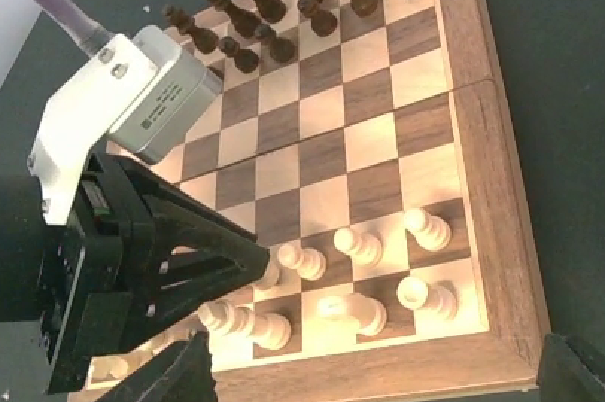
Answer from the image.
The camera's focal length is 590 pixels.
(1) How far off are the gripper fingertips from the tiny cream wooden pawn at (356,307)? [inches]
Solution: 6.5
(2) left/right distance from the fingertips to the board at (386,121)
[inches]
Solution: 0.3 to the right
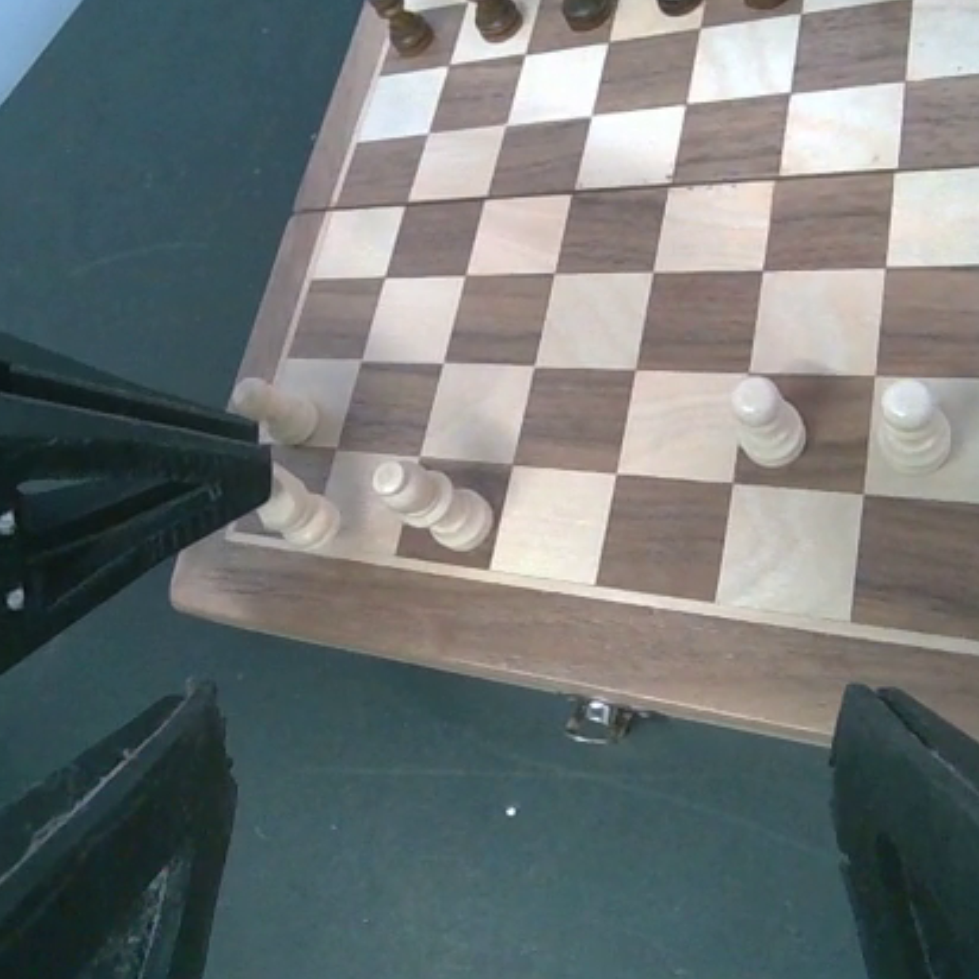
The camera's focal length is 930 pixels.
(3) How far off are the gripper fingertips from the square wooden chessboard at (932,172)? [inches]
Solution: 7.9
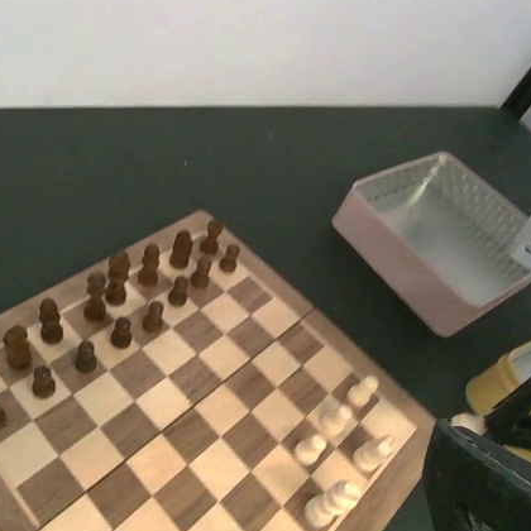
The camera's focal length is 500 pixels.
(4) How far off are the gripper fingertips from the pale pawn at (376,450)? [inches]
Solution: 10.7
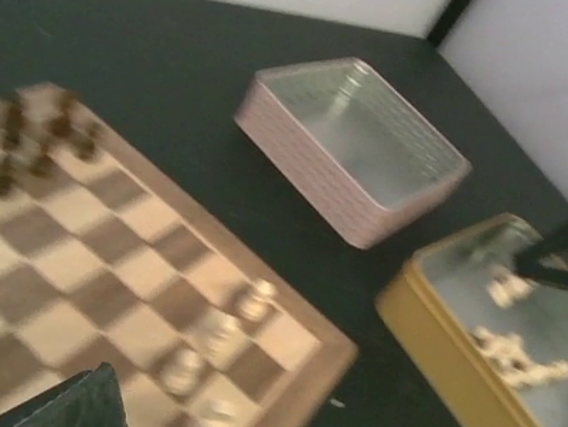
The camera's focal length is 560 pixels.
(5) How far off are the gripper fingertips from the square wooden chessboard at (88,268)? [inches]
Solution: 10.6
